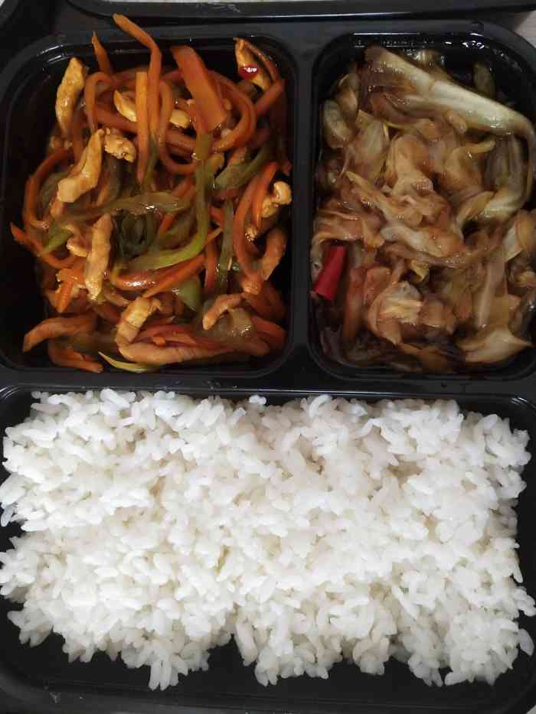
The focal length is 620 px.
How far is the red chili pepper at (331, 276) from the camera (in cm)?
23.7
